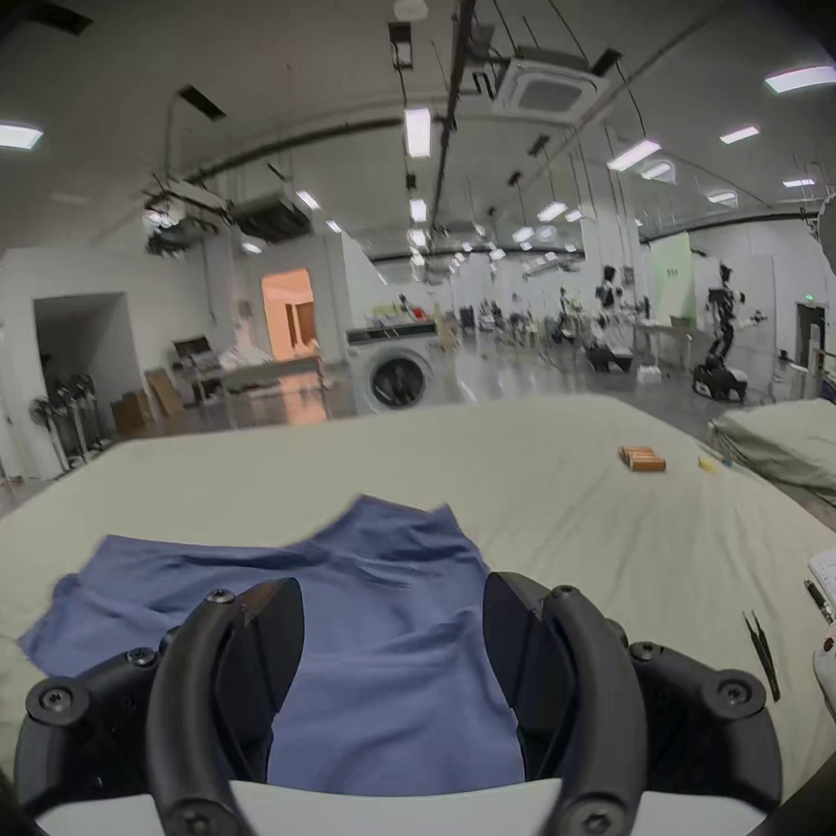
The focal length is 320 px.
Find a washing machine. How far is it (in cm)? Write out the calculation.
Location: (395, 365)
Edges: (350, 373), (444, 362)
Span in pixels = sqrt((444 - 350)^2 + (373 - 362)^2) = 95 px
Actual span: about 61.8 cm
Depth = focal length * actual span / span in pixels = 320 * 61.8 / 95 = 208.2 cm
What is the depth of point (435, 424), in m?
0.88
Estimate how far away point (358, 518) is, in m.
0.42
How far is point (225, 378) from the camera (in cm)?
206.3
